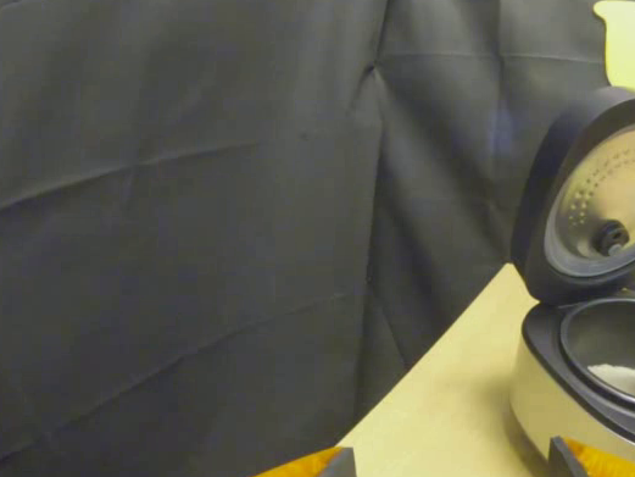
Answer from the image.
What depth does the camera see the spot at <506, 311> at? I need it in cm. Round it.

67cm.

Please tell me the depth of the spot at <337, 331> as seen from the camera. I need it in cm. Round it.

98cm.

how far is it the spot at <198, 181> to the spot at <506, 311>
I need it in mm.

663mm.

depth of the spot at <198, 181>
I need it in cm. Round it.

72cm.

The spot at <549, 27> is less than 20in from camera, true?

No.

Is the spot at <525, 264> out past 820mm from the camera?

No.

